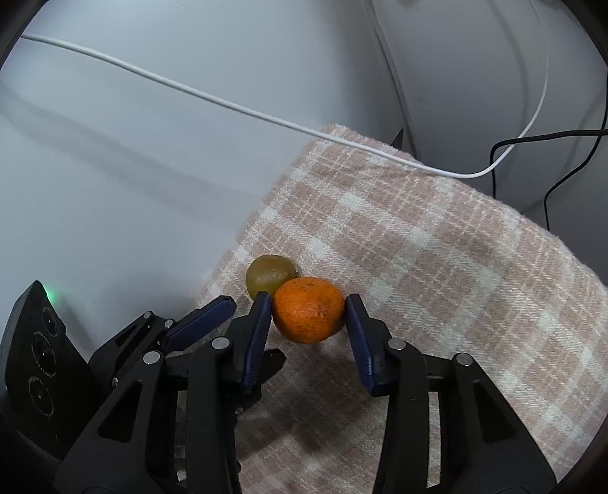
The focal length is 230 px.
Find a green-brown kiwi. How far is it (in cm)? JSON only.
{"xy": [268, 274], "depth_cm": 13.3}
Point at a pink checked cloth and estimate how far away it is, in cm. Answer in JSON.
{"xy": [437, 266], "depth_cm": 11.3}
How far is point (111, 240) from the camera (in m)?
0.12
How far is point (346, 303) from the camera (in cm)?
11.3
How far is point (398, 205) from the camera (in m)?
0.14
